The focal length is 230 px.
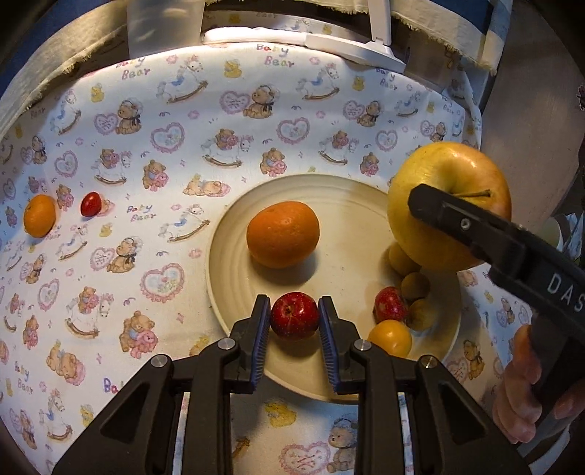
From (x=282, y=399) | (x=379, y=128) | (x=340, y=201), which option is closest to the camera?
(x=282, y=399)

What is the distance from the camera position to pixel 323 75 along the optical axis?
17.6 centimetres

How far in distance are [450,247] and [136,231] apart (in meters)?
0.238

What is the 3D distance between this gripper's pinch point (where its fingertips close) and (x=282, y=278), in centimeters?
3.0

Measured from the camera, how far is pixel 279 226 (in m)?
0.136

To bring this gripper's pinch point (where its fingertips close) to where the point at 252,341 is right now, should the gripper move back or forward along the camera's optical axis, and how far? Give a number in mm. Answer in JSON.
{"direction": "back", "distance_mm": 49}

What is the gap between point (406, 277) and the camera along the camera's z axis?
0.155m

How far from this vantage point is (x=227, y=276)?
0.142 meters

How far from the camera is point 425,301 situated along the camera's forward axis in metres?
0.136

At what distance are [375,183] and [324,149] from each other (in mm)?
84

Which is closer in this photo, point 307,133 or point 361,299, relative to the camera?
point 361,299

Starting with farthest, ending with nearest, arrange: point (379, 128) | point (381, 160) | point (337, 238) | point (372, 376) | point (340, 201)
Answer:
point (381, 160) > point (379, 128) > point (340, 201) > point (337, 238) > point (372, 376)

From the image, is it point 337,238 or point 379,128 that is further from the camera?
point 379,128

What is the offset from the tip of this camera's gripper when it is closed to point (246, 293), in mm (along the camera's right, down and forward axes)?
(-29, -2, 15)

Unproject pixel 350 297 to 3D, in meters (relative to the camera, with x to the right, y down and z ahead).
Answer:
(0.043, 0.039, 0.157)

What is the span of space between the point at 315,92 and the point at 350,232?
0.148m

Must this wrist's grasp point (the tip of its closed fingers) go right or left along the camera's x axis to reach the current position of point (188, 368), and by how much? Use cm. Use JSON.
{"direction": "left", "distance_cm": 3.7}

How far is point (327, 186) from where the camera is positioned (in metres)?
0.212

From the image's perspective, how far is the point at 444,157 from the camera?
0.102 m

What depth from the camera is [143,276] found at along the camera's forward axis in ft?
0.471

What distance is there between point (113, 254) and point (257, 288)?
0.133m

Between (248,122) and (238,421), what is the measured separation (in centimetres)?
24.5

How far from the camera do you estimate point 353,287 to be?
163 mm

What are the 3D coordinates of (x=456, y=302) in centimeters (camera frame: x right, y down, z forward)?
(12.8, 4.5, 13.5)

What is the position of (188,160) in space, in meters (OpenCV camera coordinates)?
(-0.108, -0.088, 0.206)

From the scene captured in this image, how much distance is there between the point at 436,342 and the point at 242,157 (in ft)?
0.812

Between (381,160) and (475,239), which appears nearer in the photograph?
(475,239)
